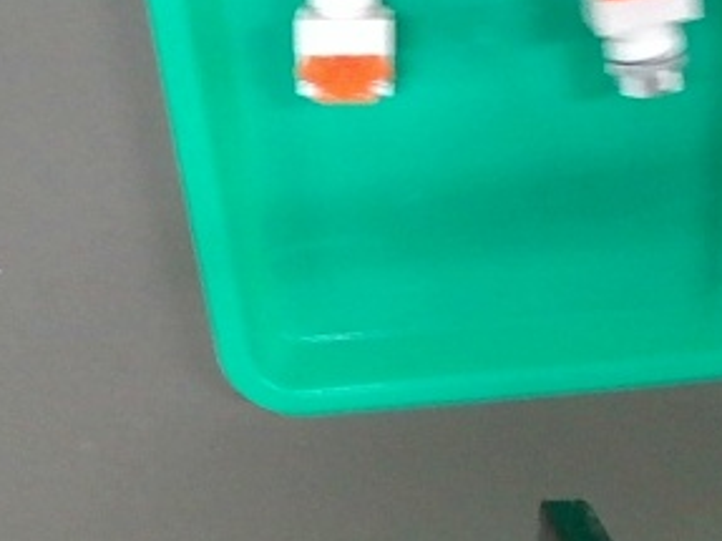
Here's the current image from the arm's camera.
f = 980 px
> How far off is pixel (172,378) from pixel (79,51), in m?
Approximately 0.170 meters.
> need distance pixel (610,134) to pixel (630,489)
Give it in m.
Approximately 0.199 meters.
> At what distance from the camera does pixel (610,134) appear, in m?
Approximately 0.429 meters.
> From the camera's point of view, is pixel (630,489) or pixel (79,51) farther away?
Pixel (630,489).
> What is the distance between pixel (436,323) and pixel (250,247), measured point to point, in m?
Approximately 0.099 meters.
